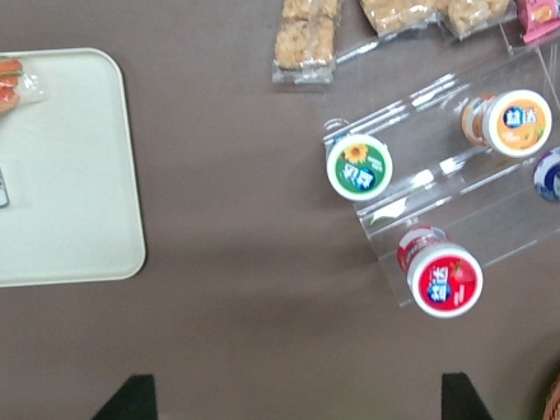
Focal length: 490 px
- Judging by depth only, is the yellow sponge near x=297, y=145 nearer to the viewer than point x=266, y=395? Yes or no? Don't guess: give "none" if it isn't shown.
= none
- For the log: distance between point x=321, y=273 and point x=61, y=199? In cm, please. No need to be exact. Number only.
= 32
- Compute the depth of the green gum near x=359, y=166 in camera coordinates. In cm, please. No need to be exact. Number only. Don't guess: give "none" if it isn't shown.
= 41
